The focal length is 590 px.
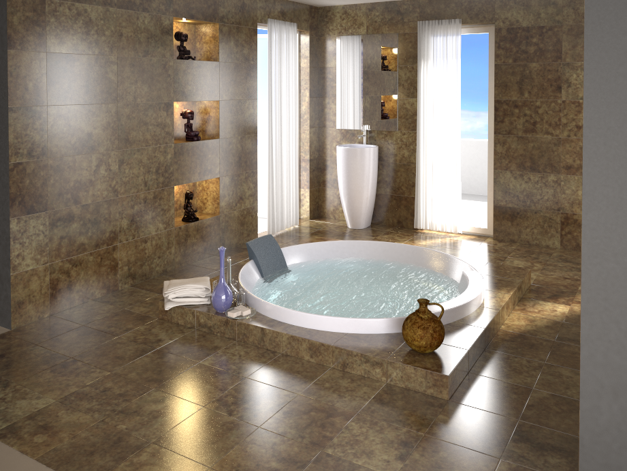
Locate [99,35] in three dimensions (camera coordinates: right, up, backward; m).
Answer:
(-1.57, 1.44, -4.11)

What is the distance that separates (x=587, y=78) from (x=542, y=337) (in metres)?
2.31

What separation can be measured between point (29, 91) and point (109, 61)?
2.24ft

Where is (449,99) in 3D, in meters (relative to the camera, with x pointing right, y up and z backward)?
(1.42, 1.40, -5.98)

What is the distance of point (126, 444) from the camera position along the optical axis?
9.30 ft

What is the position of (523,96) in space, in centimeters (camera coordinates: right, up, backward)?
(207, 134, -562)

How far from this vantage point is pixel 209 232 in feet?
18.1

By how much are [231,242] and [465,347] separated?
9.58 feet

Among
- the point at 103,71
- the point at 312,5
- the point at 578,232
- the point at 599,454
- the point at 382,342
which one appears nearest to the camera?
the point at 599,454

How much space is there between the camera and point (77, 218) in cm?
426

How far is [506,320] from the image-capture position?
4141 mm

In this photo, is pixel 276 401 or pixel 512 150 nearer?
pixel 276 401

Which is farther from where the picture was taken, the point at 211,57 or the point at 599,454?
the point at 211,57

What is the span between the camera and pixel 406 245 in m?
5.15

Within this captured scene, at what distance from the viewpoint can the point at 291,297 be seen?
4301 millimetres

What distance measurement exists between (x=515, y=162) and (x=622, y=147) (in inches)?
159

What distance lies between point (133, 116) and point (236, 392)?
2.34 metres

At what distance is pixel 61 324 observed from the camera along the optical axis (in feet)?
13.4

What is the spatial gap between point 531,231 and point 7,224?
4.58 m

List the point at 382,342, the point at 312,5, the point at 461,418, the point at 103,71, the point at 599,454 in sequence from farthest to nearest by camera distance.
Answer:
the point at 312,5, the point at 103,71, the point at 382,342, the point at 461,418, the point at 599,454

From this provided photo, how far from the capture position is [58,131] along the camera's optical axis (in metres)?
3.99

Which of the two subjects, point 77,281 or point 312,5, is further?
point 312,5

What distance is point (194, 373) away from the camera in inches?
135
